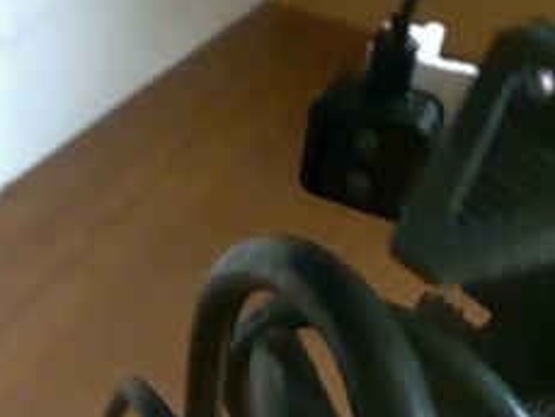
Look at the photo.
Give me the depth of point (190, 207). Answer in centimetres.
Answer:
Around 72cm.
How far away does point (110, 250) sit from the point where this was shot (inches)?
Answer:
Roughly 27in from the viewpoint.
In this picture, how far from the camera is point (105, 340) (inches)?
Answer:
Maybe 24in.
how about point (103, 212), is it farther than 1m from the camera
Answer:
Nope.
